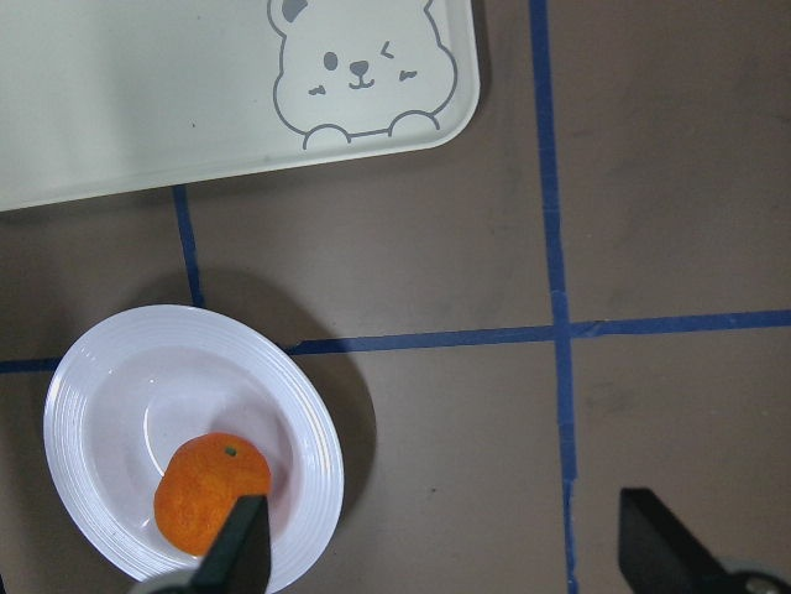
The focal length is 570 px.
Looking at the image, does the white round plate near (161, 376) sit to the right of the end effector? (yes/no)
no
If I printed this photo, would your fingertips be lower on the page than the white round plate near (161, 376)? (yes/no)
yes
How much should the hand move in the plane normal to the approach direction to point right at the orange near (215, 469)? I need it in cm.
13.0 cm to the left, then 7.2 cm down
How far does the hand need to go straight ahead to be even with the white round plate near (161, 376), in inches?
9.5 in
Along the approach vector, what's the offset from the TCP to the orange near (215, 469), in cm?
20.3 cm
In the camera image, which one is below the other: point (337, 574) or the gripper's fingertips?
point (337, 574)
